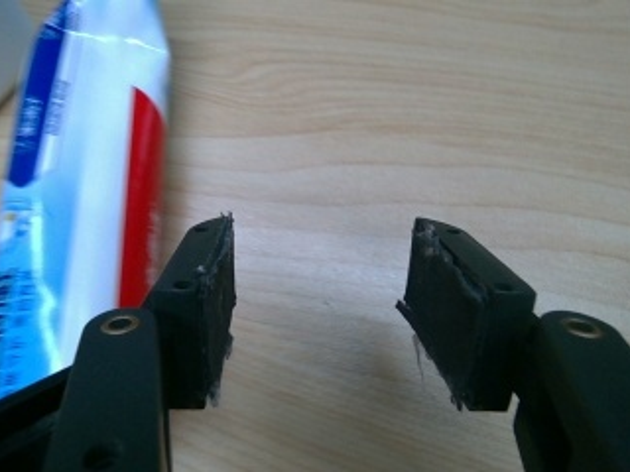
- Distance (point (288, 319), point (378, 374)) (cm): 3.1
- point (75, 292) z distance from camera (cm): 10.2
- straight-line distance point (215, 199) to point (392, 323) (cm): 7.3
